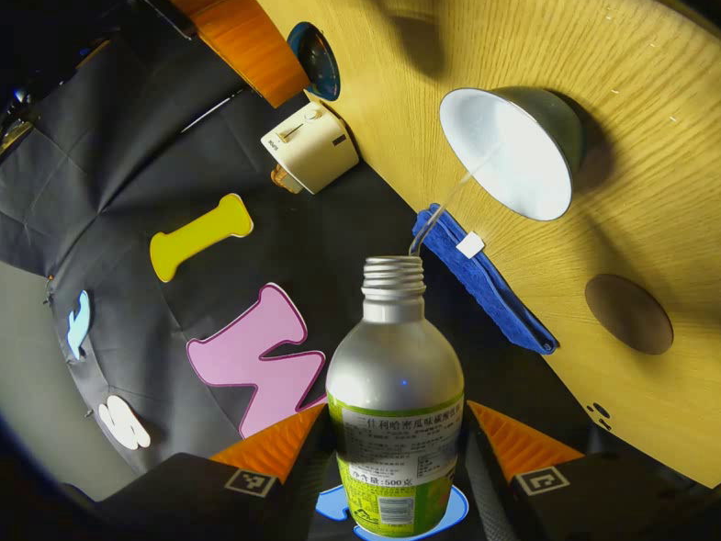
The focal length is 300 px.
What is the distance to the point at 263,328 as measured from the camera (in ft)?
1.848

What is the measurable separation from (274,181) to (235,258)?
0.746 ft

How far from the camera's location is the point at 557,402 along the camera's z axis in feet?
1.423

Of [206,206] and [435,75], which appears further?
[206,206]

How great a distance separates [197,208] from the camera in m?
0.633

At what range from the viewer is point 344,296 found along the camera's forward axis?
0.579 m

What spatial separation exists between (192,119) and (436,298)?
0.724 meters

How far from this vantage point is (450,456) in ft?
0.328

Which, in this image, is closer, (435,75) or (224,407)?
(435,75)

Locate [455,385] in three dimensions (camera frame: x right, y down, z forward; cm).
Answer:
(3.6, 5.2, 10.4)

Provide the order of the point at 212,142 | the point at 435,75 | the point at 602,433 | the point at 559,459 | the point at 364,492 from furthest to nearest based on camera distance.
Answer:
the point at 212,142
the point at 602,433
the point at 435,75
the point at 364,492
the point at 559,459

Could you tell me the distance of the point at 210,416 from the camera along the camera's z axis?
1.647ft

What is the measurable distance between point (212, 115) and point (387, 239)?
547 millimetres

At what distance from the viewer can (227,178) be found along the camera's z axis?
0.633 metres

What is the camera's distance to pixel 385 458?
0.093m

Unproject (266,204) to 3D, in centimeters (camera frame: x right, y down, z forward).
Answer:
(-22.6, -17.7, 66.1)

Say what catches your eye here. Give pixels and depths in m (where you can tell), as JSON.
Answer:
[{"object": "white cup", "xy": [513, 157]}, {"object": "bottle", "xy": [396, 395], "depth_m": 0.096}]

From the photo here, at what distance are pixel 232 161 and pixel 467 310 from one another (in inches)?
25.73
